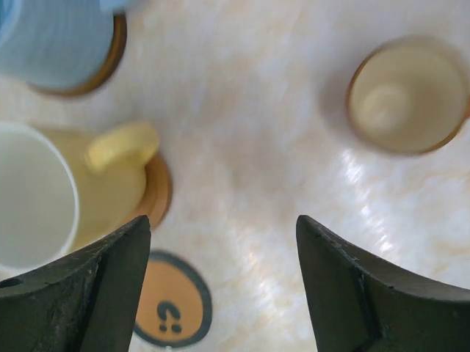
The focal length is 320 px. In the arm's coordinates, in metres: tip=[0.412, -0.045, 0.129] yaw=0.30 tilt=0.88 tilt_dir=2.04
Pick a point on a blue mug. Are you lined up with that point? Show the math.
Blue mug: at (37, 40)
Going straight down, the gripper lands at: (251, 202)
Error right in the picture ~ -0.124 m
Error up in the picture ~ 0.104 m
Picture right, in the arm's axes = (cos(yaw), sin(yaw)) = (cos(0.30), sin(0.30)) = (0.955, 0.296)
Picture up, in the arm's axes = (-sin(yaw), cos(yaw)) = (-0.296, 0.955)
Move = error right * picture right + error up * picture up = -0.124 * (0.955, 0.296) + 0.104 * (-0.296, 0.955) = (-0.149, 0.063) m
New position = tip + move = (0.412, -0.045) + (-0.149, 0.063) = (0.263, 0.018) m
Length of the move = sqrt((-0.149)**2 + 0.063**2) = 0.162 m
Lined up (within 0.02 m)? 0.162 >= 0.02, so no
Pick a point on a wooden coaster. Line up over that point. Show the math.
Wooden coaster: at (98, 80)
Going straight down, the gripper lands at: (251, 202)
Error right in the picture ~ -0.125 m
Error up in the picture ~ 0.099 m
Picture right, in the arm's axes = (cos(yaw), sin(yaw)) = (cos(0.30), sin(0.30)) = (0.955, 0.296)
Picture up, in the arm's axes = (-sin(yaw), cos(yaw)) = (-0.296, 0.955)
Move = error right * picture right + error up * picture up = -0.125 * (0.955, 0.296) + 0.099 * (-0.296, 0.955) = (-0.149, 0.058) m
New position = tip + move = (0.412, -0.045) + (-0.149, 0.058) = (0.263, 0.013) m
Length of the move = sqrt((-0.149)**2 + 0.058**2) = 0.160 m
Lined up to begin with (within 0.02 m)? 0.160 >= 0.02, so no
